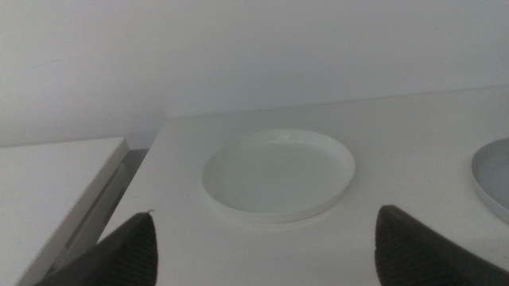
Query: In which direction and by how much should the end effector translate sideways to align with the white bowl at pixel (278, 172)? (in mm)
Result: 27 millimeters to the right
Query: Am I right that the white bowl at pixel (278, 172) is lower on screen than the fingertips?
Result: no
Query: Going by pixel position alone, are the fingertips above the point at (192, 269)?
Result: yes
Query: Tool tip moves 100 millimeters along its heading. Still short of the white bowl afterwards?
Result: yes
